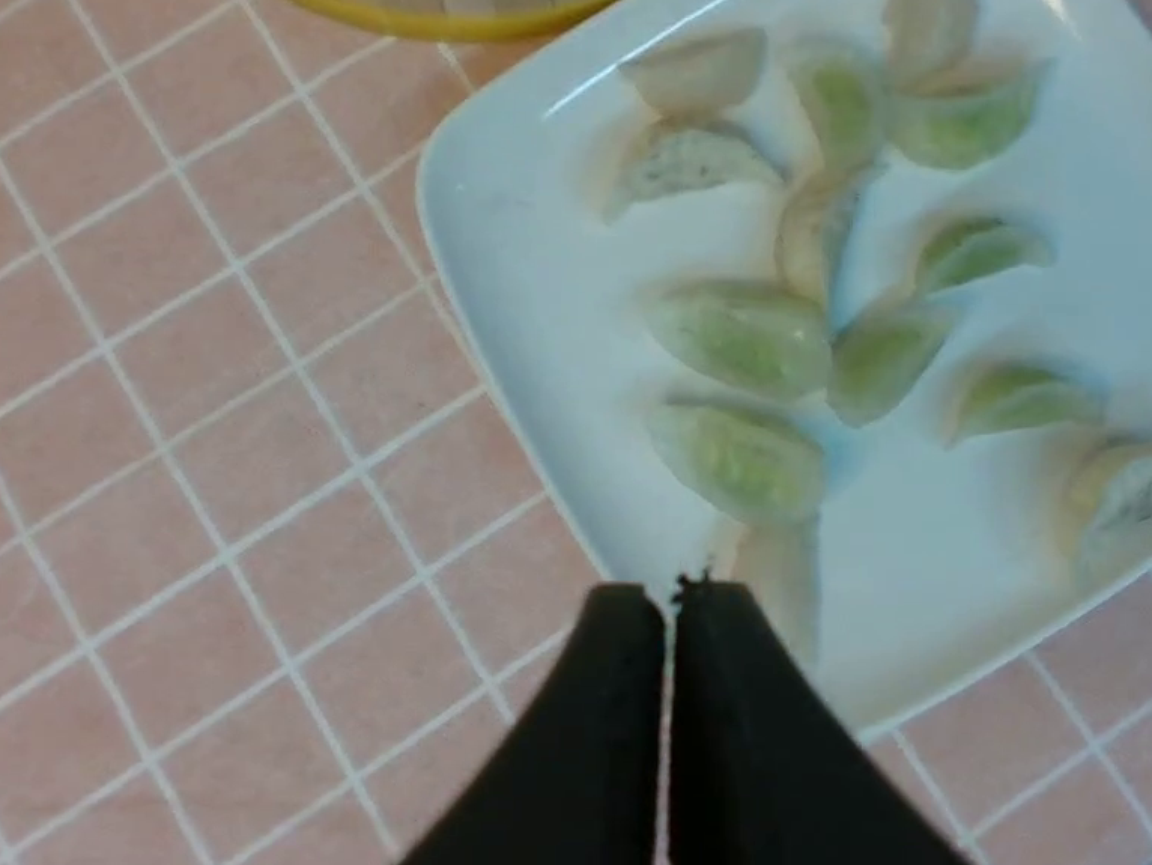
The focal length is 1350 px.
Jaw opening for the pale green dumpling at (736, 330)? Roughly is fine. 0.03 metres.
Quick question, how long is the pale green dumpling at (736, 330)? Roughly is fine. 0.06 metres.
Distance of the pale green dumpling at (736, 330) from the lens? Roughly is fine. 0.43 metres.
